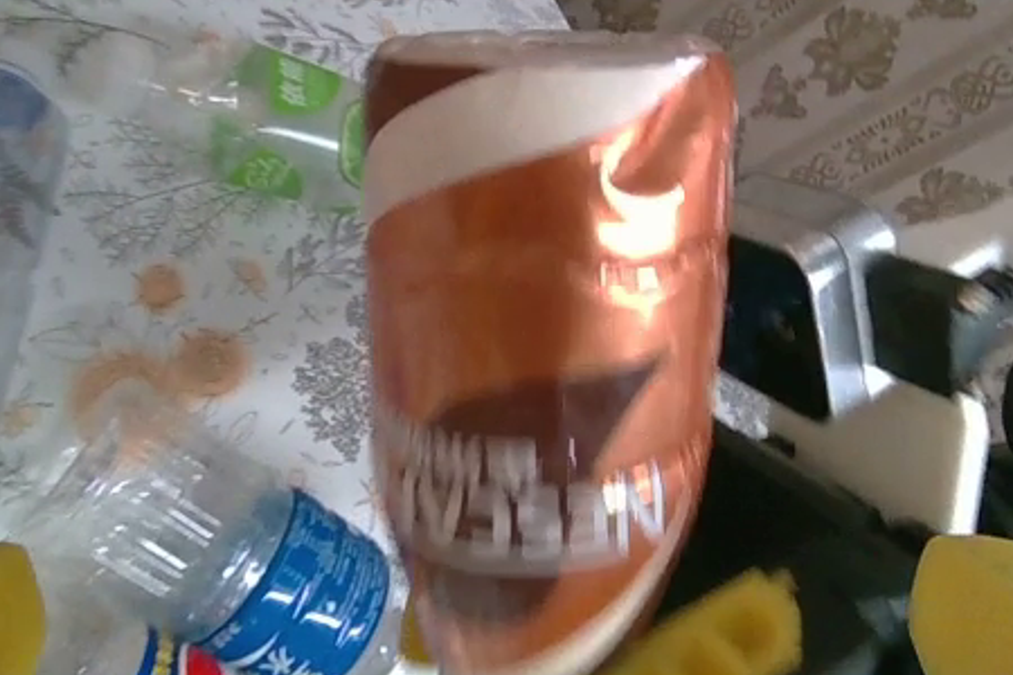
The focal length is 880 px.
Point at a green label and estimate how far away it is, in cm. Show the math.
Pixel: (266, 174)
Edges: (238, 164), (299, 180)
Apparent size = √((299 − 238)² + (180 − 164)²) = 63 px
True size ≈ 2.9 cm
Depth = focal length × true size ÷ apparent size = 880 × 2.9 ÷ 63 = 40.5 cm
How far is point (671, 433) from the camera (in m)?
0.131
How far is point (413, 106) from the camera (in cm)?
12.0
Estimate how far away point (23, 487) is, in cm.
30.6
